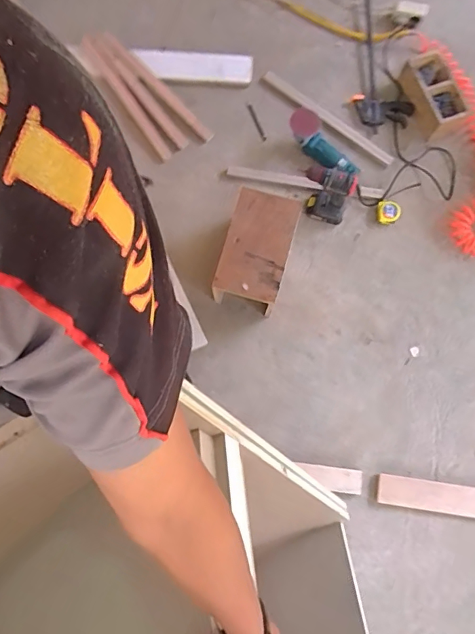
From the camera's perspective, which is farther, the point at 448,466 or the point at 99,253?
the point at 448,466

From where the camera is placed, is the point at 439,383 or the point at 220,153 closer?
the point at 439,383

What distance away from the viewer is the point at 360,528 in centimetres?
139.6

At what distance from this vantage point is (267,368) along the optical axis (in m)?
1.54

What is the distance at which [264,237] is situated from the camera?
4.421ft

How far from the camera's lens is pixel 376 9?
1.89 metres

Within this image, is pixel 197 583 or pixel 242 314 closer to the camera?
pixel 197 583

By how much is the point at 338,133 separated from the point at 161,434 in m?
1.65

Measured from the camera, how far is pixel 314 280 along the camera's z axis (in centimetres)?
157.2

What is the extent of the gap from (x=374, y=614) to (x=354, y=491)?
35.7 centimetres

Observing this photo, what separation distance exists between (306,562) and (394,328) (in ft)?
2.49

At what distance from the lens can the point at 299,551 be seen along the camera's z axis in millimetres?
1097

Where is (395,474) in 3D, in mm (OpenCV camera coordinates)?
(483, 481, 1418)

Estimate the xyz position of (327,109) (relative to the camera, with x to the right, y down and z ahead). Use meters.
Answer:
(0.340, -0.784, 1.760)

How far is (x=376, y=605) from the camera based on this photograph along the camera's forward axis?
1377mm

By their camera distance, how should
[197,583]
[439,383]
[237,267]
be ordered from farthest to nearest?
[439,383], [237,267], [197,583]

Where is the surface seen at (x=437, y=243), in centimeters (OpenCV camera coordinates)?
(67.9, -25.0, 158.1)

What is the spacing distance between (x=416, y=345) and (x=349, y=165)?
25.40 inches

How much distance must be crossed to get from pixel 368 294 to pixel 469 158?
25.78 inches

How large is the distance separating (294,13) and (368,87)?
449mm

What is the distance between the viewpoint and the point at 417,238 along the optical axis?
1594 mm

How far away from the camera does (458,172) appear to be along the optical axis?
66.07 inches

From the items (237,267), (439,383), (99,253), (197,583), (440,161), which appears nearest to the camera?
(99,253)
